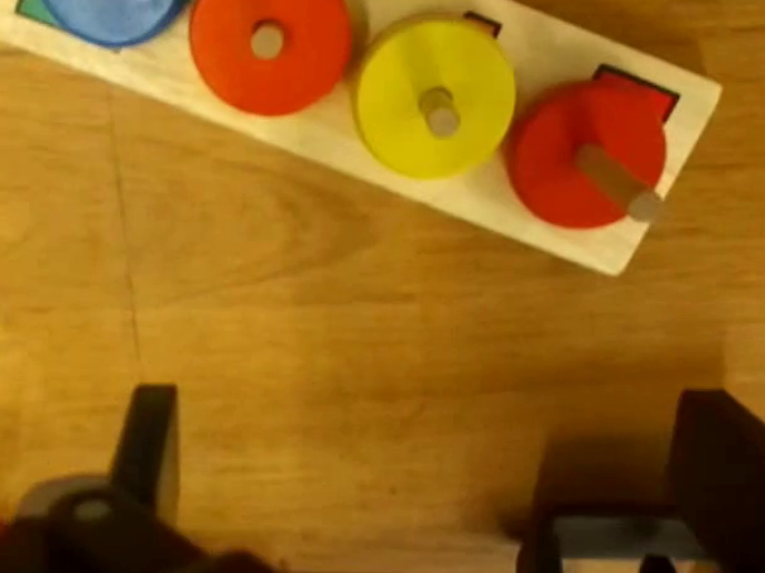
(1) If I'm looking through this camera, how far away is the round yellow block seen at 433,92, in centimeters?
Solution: Approximately 21.8 cm.
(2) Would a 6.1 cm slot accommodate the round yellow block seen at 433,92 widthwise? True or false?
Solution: True.
